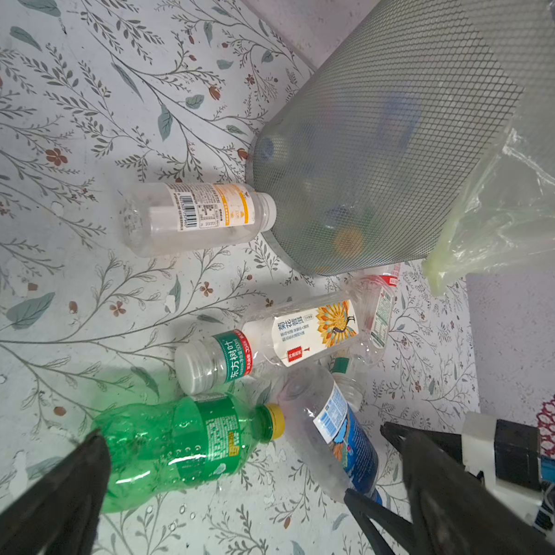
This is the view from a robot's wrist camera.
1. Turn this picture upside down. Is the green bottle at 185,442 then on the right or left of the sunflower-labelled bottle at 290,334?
Right
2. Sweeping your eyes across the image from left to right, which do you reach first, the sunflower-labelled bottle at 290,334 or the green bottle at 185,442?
The green bottle
